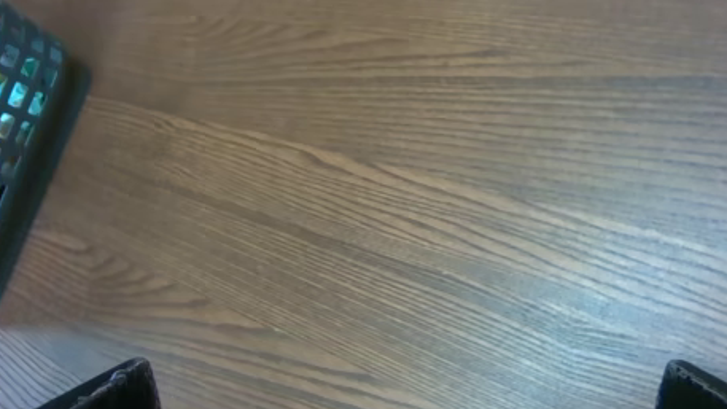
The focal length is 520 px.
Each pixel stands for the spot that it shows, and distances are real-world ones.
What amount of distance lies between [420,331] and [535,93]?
20.9cm

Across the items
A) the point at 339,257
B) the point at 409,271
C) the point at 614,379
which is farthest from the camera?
the point at 339,257

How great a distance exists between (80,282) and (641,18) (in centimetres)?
59.9

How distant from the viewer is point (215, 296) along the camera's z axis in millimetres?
490

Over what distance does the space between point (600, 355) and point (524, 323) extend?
0.054 meters

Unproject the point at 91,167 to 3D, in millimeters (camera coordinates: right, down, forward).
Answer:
(-315, -43, 623)

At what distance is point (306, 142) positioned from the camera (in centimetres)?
49.2

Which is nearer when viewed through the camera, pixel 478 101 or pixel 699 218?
pixel 699 218

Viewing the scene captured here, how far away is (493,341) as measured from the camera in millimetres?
367

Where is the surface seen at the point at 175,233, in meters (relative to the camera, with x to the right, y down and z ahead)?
(-0.187, 0.029, 0.534)

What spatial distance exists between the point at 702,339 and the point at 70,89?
703mm

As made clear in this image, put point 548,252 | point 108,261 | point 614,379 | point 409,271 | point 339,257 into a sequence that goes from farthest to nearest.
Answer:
point 108,261, point 339,257, point 409,271, point 548,252, point 614,379

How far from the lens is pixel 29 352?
0.582 meters

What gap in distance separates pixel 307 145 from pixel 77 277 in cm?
30.4

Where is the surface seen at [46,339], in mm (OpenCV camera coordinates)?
(-336, 144, 575)

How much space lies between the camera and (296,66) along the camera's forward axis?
52.4cm

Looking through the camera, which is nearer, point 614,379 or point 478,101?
point 614,379

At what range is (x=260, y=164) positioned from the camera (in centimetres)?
51.0

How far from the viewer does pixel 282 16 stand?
554 millimetres

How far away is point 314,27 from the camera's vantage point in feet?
1.733

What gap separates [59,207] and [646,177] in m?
0.621

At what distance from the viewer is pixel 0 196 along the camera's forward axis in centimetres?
60.1

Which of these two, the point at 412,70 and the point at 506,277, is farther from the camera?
the point at 412,70
